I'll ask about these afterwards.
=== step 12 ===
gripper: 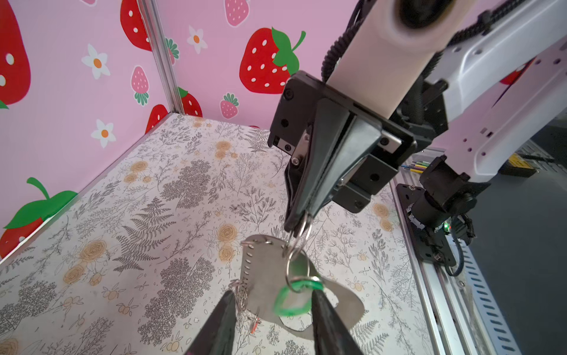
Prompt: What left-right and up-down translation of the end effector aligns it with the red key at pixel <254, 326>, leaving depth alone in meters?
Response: left 0.027, down 0.215

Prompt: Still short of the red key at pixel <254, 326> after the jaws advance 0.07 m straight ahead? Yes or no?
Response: yes

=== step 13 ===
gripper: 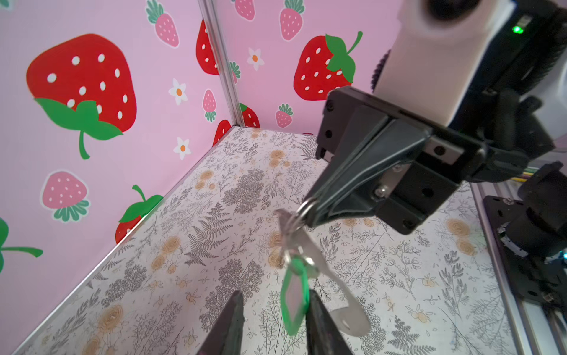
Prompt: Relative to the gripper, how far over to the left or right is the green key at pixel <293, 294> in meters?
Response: right 0.010

